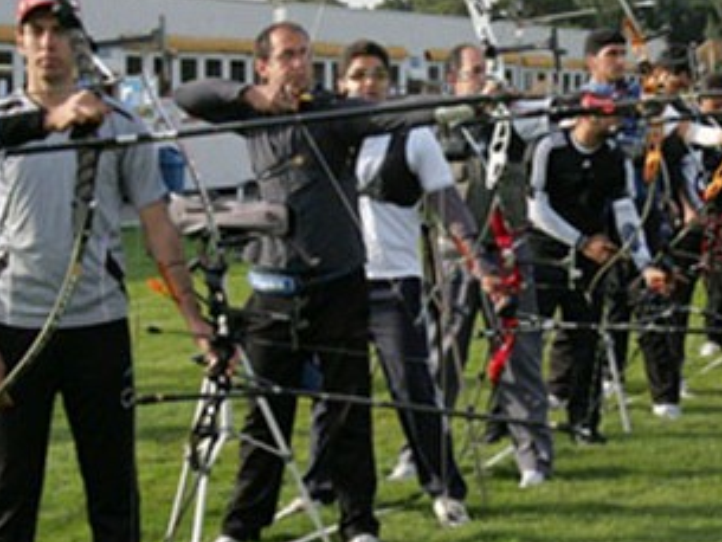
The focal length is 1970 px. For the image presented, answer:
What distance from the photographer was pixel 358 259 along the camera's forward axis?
6676 millimetres

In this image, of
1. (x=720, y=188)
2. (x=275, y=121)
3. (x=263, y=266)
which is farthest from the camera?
(x=720, y=188)

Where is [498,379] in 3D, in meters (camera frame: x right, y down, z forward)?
(0.57, 0.45, 8.13)

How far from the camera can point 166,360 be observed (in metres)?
12.8

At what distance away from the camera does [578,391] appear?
28.6 ft

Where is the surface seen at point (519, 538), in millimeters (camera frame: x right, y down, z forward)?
(565, 953, 7012)

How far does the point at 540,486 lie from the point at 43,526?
2010mm

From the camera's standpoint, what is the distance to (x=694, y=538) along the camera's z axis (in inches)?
276

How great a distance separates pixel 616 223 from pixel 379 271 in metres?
2.07

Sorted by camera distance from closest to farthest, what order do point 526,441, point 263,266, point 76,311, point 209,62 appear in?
point 76,311 < point 263,266 < point 526,441 < point 209,62

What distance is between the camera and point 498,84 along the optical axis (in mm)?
8552

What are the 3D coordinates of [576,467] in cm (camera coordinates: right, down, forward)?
(92, 84, 843)

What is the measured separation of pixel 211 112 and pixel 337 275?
2.27 feet

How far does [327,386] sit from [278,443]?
305mm

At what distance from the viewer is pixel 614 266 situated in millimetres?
8875

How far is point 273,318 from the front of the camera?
6416 mm

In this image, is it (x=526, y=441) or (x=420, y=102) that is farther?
(x=526, y=441)

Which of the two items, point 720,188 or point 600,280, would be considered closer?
point 600,280

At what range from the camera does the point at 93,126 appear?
13.3 feet

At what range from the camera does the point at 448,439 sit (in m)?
7.19

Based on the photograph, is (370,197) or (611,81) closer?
(370,197)

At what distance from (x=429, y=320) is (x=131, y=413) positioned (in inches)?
103

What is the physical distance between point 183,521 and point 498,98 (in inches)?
146
